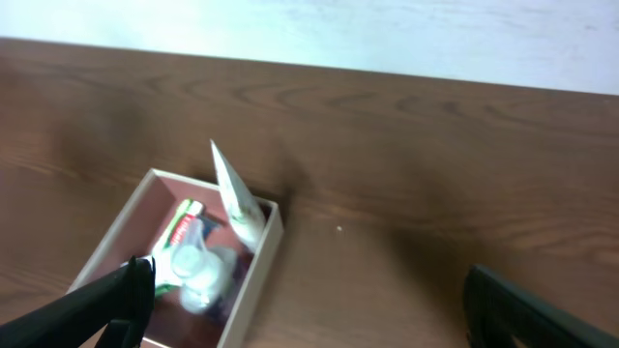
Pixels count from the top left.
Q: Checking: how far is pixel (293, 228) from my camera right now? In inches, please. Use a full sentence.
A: Along the camera's viewing axis, pixel (293, 228) is 19 in out.
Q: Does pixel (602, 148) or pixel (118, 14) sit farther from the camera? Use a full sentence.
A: Out of pixel (602, 148) and pixel (118, 14), the one further from the camera is pixel (118, 14).
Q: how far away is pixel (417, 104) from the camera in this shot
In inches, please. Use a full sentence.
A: The camera sees pixel (417, 104) at a depth of 24 in.
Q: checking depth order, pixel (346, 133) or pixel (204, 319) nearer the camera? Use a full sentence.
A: Depth-wise, of pixel (346, 133) and pixel (204, 319), the nearer is pixel (204, 319).
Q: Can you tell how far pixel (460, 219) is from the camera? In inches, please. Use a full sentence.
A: The distance between the lens and pixel (460, 219) is 19 in.
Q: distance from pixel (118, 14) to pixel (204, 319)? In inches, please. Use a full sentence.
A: The segment joining pixel (118, 14) and pixel (204, 319) has a length of 26 in.
